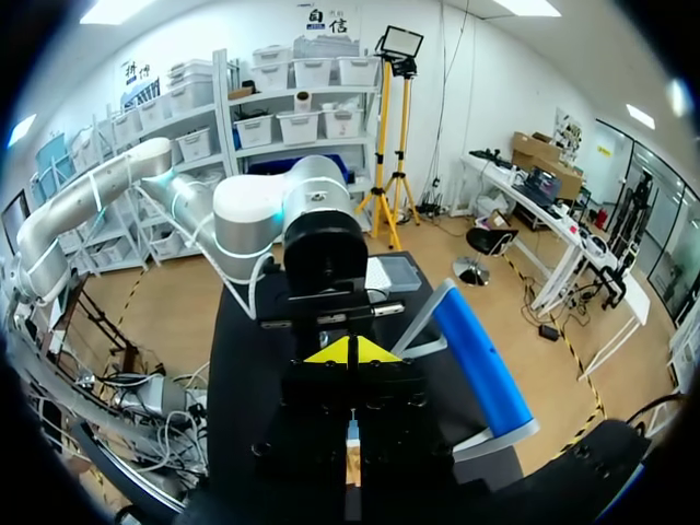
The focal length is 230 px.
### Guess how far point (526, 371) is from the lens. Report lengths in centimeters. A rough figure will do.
Depth: 111 centimeters.

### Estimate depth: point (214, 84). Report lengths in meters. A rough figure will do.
About 1.06 meters.

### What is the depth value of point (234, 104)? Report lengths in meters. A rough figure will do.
I'd say 1.20 meters.

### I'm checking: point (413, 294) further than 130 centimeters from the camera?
no

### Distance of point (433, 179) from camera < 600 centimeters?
yes

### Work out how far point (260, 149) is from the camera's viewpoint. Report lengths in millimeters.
Depth: 1499 millimeters.

